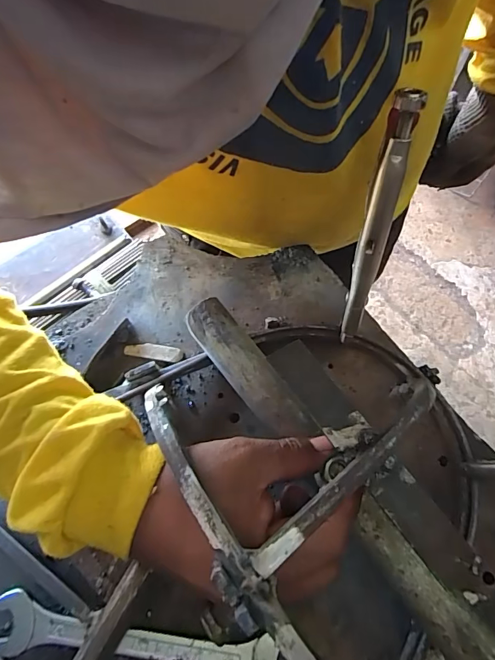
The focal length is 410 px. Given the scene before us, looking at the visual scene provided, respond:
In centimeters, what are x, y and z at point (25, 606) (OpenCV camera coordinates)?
(-15.0, 18.6, 30.0)

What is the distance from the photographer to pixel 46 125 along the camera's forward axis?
0.565ft

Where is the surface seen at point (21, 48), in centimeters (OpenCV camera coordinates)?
(-8.6, -10.8, 15.2)

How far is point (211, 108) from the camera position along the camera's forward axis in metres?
0.177

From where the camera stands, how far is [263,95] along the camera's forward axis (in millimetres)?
170

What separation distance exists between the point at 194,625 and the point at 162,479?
13.6 centimetres

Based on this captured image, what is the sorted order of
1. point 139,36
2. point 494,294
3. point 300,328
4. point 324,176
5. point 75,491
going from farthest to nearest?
point 494,294
point 300,328
point 324,176
point 75,491
point 139,36

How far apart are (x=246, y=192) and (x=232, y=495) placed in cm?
19.0

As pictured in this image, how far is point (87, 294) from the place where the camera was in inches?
25.59

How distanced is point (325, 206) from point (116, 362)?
0.208 meters

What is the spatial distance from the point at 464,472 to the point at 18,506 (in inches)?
11.32

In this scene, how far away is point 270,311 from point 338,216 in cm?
9.8

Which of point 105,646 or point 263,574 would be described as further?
point 105,646

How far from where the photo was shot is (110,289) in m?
0.671

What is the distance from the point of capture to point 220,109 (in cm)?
17.7

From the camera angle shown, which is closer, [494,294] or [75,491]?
[75,491]

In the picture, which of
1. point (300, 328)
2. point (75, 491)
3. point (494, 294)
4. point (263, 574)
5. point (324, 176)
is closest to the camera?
point (263, 574)

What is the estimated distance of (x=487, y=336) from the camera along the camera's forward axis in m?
1.231

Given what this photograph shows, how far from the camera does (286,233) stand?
0.323 m

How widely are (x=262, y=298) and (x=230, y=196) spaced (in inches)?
4.00

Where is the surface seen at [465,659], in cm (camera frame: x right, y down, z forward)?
(12.4, 18.6, 24.7)

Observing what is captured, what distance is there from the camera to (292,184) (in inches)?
10.74
